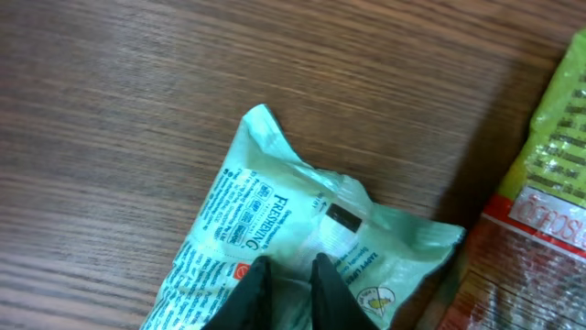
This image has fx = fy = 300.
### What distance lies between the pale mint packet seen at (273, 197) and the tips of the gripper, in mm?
The fingertips are 25 mm from the pale mint packet seen at (273, 197).

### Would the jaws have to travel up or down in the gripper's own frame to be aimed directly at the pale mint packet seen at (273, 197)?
In the end effector's frame, pointing straight at the pale mint packet seen at (273, 197) requires the gripper to move up.

